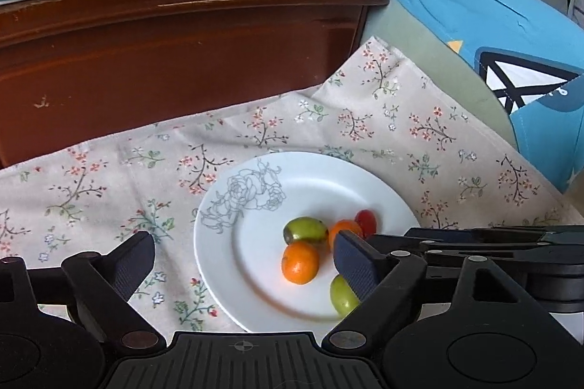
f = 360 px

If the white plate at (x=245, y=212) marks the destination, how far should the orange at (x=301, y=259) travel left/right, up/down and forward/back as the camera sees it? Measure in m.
left 0.041 metres, up 0.027 metres, forward 0.054 metres
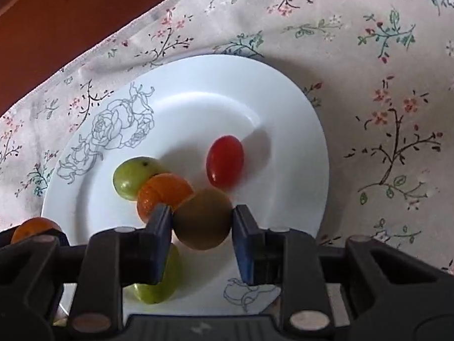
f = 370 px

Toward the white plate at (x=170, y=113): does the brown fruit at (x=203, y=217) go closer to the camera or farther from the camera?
farther
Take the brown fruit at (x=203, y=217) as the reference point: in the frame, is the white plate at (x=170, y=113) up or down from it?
up
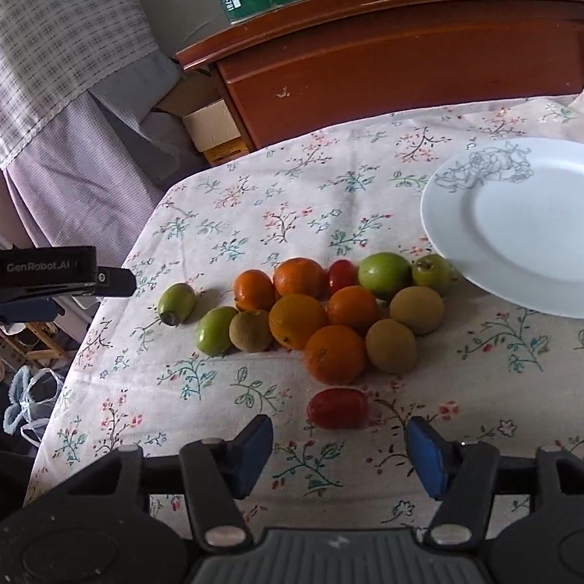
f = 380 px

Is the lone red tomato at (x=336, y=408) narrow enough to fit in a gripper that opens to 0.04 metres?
yes
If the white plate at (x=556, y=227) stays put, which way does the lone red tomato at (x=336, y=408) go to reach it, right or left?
right
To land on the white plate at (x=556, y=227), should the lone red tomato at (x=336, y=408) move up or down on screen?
up
